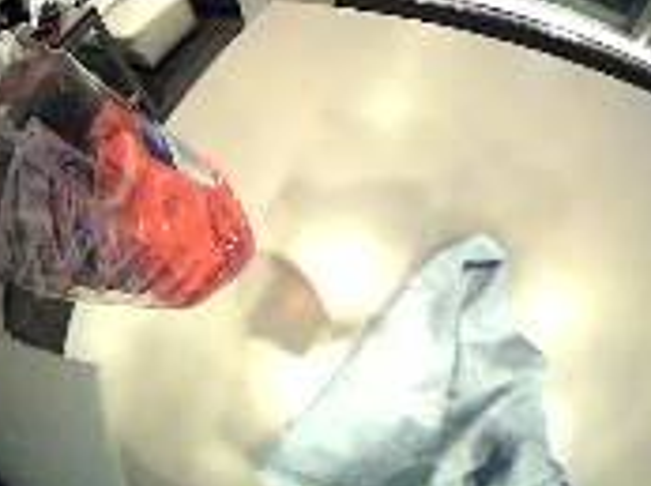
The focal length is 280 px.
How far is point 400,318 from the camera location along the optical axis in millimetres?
285

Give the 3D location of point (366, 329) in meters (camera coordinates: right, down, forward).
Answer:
(0.040, 0.091, 0.300)

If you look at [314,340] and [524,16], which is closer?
[314,340]

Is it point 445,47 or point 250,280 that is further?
point 445,47

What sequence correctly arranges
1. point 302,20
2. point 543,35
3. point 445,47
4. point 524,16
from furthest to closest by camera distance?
point 543,35, point 524,16, point 302,20, point 445,47

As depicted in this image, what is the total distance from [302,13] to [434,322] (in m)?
0.602

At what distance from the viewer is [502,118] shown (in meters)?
0.352

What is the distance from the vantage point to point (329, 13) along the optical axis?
18.15 inches

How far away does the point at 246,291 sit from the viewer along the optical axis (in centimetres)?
33.1

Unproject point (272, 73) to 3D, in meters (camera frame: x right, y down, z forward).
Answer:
(-0.101, -0.273, 0.426)

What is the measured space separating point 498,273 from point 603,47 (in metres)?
1.751

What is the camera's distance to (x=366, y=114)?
0.379m

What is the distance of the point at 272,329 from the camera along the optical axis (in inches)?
12.38

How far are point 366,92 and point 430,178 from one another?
176 millimetres

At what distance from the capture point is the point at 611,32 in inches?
31.25

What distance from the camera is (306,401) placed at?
0.287m

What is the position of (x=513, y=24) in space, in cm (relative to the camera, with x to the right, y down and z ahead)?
(94.1, -109.1, 95.1)

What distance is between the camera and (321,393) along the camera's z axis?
0.278 meters

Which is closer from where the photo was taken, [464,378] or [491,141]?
[464,378]

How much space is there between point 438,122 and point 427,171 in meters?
0.089

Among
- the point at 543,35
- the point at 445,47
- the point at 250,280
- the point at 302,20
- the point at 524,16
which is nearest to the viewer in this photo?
the point at 250,280

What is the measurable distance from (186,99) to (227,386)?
0.423 m

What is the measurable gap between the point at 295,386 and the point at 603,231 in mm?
431
